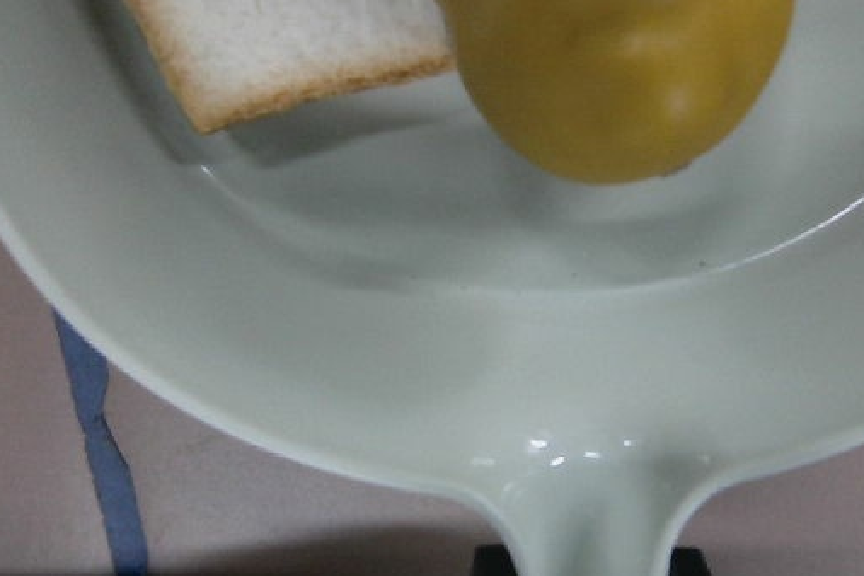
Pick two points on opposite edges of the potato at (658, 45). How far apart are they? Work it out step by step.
Real span ≈ 5.7 cm
Edges: (452, 45), (784, 45)
Apparent span = 784 - 452 = 332 px
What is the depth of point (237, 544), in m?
0.222
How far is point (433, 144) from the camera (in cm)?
18.2
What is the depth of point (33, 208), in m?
0.134
